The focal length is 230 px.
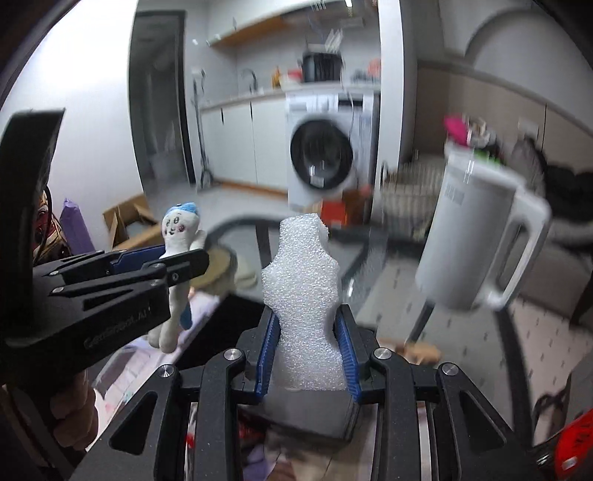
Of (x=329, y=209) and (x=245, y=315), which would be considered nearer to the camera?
(x=245, y=315)

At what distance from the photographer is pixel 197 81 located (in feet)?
5.164

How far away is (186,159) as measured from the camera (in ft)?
6.403

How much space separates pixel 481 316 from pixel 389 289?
0.623 feet

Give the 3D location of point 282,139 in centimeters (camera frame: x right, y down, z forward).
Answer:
(-18.1, -85.4, 149.5)

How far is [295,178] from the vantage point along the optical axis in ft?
4.909

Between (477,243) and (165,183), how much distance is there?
3069 mm

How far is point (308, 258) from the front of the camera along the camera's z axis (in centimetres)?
12.0

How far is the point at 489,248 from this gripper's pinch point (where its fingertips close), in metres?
0.262

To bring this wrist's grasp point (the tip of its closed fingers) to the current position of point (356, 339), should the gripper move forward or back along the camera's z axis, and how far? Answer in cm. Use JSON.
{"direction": "back", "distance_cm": 4.0}

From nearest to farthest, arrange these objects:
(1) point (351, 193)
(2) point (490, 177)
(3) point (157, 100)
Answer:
(2) point (490, 177) < (1) point (351, 193) < (3) point (157, 100)

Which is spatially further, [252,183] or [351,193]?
[252,183]

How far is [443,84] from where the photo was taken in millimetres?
1031

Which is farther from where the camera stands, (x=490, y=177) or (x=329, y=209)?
(x=329, y=209)

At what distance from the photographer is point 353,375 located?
3.05 inches

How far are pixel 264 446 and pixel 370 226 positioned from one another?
1.381 meters

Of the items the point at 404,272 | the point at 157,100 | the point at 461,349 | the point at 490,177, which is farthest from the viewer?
the point at 157,100

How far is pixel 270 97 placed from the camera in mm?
1339

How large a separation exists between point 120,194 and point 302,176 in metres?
1.218

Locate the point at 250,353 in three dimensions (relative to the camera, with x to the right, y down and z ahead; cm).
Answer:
(-2.2, 3.8, 8.1)

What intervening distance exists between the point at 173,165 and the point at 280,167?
1.578 meters

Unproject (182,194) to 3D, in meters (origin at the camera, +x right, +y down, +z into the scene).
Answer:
(-1.292, -0.640, 2.046)

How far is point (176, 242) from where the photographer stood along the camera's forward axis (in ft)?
0.475

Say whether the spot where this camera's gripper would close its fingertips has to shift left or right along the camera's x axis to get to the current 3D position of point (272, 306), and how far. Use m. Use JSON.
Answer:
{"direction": "left", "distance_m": 0.019}

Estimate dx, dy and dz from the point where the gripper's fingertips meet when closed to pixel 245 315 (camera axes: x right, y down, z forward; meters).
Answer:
(-0.074, 0.034, 0.128)

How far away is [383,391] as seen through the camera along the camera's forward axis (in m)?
0.066

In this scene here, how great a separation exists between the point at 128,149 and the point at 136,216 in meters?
0.447
